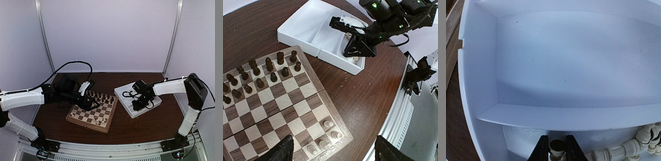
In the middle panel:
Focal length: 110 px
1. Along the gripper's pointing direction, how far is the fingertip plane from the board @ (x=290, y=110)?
Roughly 11.4 cm ahead of the tips.
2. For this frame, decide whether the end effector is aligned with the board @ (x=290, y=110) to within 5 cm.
no
